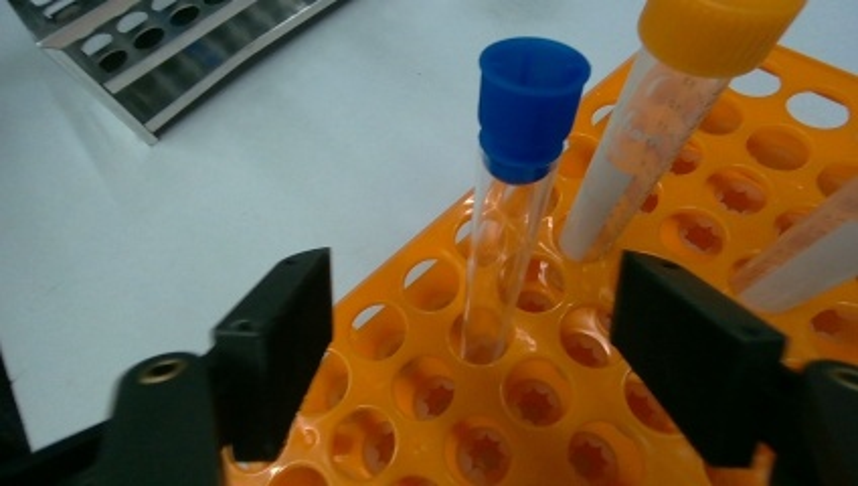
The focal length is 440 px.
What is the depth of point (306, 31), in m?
0.293
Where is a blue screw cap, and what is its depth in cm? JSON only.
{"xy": [535, 69], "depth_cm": 6.4}
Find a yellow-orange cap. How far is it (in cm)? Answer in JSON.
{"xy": [711, 37], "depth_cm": 6.3}
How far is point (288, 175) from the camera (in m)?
0.237
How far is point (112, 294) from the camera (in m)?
0.219
